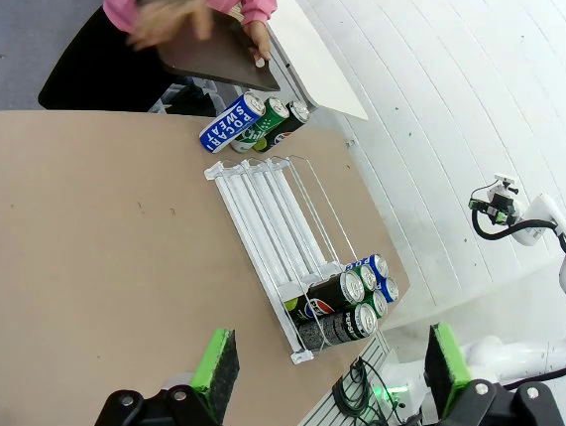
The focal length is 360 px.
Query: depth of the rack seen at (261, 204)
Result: Close to 705 mm.
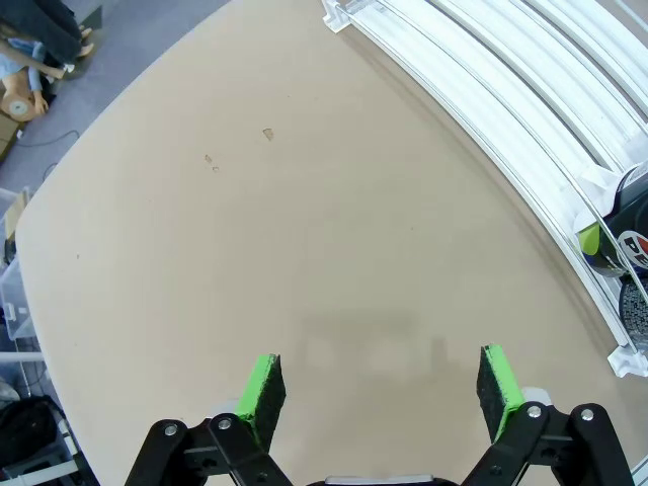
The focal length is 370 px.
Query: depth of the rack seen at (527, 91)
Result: Close to 231 mm.
